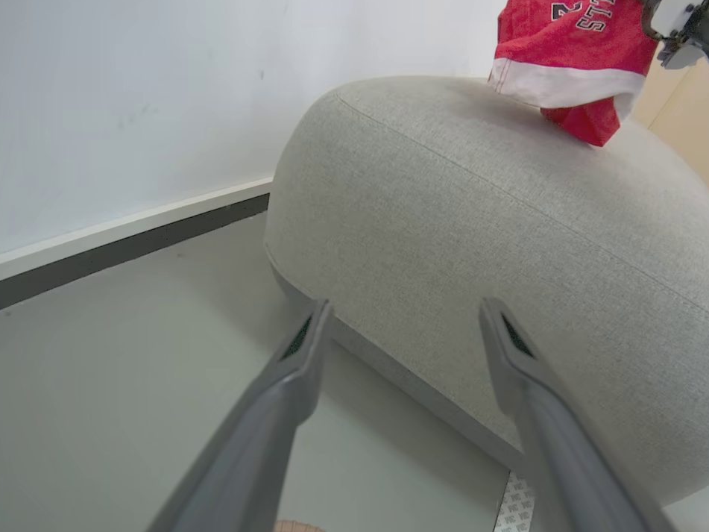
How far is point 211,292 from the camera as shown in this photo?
0.566 meters

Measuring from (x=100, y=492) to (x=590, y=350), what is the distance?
1.501 ft

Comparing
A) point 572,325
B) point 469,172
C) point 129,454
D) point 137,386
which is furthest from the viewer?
point 137,386

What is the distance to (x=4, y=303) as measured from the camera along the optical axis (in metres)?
0.458

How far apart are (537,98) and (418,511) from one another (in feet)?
1.521

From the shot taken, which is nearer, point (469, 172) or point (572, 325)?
point (572, 325)

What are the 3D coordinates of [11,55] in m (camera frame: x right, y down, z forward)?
(-0.309, -0.190, 0.352)

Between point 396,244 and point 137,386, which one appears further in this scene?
point 137,386

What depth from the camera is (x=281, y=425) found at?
0.240 ft

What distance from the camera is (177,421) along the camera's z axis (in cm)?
40.8

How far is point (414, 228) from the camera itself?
337 mm

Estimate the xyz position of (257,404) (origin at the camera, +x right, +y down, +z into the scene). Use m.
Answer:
(-0.019, 0.027, 0.072)

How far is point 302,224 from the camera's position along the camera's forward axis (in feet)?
1.359

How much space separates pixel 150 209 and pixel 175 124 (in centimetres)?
12.8

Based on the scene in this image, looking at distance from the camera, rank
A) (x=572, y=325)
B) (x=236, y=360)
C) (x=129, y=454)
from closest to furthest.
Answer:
1. (x=572, y=325)
2. (x=129, y=454)
3. (x=236, y=360)

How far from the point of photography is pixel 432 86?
0.416 meters

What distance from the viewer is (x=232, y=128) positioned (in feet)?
1.959

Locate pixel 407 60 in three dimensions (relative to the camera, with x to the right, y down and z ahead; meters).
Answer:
(0.126, -0.485, 0.861)

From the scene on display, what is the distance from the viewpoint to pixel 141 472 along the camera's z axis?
36.3cm

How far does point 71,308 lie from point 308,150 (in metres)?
0.365

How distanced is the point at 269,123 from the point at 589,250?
54.8 cm

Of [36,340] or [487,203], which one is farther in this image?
[36,340]

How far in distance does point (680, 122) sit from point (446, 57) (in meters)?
0.765
